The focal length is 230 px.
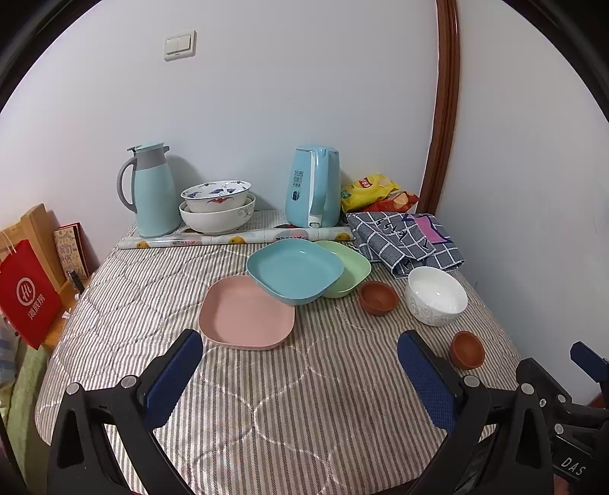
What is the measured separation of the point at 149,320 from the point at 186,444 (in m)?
0.23

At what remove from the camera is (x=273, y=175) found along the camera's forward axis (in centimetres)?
64.6

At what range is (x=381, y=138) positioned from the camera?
0.62 m

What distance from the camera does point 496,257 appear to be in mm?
478

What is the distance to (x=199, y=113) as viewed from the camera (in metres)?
0.50

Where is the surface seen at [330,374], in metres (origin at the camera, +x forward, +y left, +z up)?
(0.291, -0.041, -0.149)

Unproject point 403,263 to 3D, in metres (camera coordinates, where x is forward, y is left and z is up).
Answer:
(0.484, -0.227, 0.003)

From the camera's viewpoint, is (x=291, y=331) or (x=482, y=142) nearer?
(x=291, y=331)

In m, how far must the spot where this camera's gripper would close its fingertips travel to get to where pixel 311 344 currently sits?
0.22

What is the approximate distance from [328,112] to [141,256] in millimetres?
625

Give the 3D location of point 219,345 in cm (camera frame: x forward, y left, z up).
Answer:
(30.4, 11.6, -11.5)

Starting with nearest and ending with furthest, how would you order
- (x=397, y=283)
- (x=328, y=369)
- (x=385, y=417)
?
(x=385, y=417) → (x=328, y=369) → (x=397, y=283)

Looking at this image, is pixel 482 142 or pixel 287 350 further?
pixel 482 142

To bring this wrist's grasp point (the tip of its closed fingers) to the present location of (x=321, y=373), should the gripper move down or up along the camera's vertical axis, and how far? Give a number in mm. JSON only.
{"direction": "down", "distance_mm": 112}

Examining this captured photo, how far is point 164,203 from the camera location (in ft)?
1.68

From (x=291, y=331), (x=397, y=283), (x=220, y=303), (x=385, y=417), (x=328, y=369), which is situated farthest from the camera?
(x=397, y=283)

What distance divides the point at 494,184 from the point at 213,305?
0.74 metres

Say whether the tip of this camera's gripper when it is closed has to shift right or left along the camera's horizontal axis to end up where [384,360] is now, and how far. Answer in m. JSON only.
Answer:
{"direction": "right", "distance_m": 0.123}

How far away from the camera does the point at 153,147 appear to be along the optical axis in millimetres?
429

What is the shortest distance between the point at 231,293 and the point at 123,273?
11.30 inches

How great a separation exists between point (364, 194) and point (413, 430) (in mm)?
570

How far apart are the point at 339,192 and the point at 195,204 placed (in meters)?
0.36

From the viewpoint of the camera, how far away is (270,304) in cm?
38.1

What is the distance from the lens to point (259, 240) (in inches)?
20.82

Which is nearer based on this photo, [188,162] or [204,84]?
[204,84]

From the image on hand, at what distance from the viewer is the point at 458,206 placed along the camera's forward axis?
2.025 feet

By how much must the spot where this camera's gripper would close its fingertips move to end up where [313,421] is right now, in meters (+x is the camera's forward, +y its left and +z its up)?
(0.106, -0.016, -0.154)
